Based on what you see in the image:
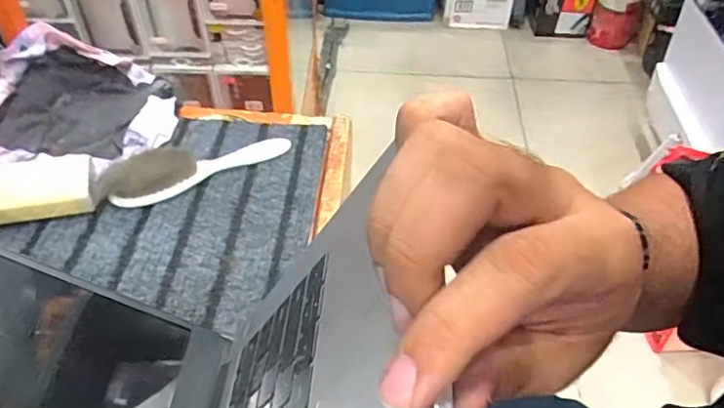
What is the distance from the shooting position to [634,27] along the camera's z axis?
6.863 ft

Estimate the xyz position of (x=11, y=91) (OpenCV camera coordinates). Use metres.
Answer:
(-0.288, -0.093, 0.489)

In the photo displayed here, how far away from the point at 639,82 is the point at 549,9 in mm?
415

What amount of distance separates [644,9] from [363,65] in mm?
993

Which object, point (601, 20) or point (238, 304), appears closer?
point (238, 304)

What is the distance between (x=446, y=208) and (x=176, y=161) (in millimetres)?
357

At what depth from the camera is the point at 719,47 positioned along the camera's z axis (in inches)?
60.01

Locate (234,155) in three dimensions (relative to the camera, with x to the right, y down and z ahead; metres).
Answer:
(-0.106, -0.040, 0.495)

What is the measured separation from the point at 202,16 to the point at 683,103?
4.178 ft

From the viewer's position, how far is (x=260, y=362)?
0.956 feet

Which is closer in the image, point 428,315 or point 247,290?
point 428,315

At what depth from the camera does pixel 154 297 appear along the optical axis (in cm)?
39.9

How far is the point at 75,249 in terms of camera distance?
1.406ft

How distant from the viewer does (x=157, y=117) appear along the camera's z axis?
1.707 feet

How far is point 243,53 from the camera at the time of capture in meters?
1.046

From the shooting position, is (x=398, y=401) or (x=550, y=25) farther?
(x=550, y=25)

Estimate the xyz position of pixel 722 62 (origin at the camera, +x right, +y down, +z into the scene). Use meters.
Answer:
(0.919, -0.360, 1.520)

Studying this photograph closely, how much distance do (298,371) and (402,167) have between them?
0.370 ft

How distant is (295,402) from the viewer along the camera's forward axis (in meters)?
0.229

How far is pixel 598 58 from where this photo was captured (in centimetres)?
213.7

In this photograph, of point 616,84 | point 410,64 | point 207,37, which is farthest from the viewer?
point 410,64

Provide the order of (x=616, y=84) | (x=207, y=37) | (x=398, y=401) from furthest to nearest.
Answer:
(x=616, y=84) → (x=207, y=37) → (x=398, y=401)

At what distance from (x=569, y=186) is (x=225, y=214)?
12.77 inches
